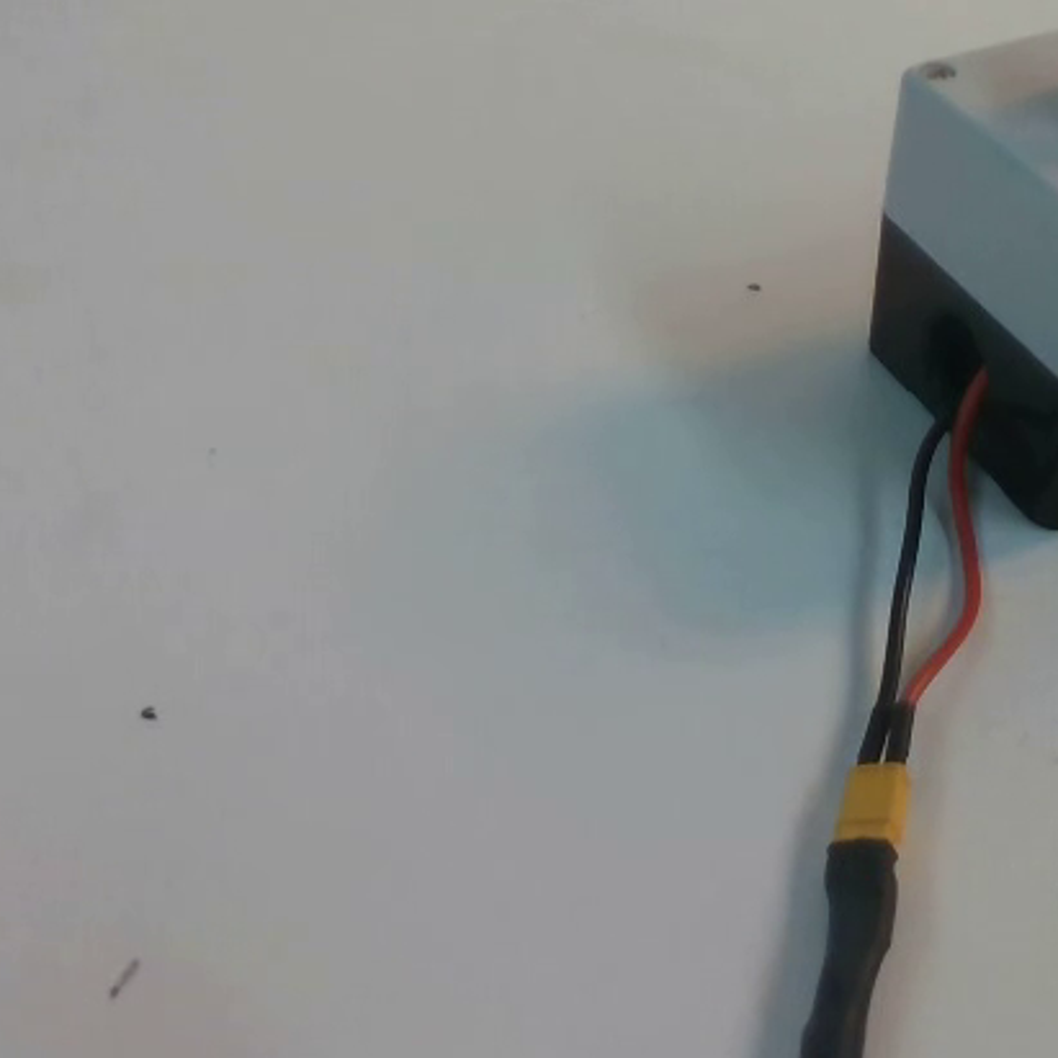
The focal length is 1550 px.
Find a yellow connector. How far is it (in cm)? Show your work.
Location: (879, 788)
Opposite edges: (844, 802), (908, 805)
Size in pixels = √((908 − 844)² + (805 − 802)²) = 64 px
Actual size ≈ 1.0 cm
Distance = focal length × actual size ÷ size in pixels = 1550 × 1.0 ÷ 64 = 24.2 cm
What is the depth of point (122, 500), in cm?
32.2
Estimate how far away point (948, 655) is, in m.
0.28
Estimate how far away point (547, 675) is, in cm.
28.3
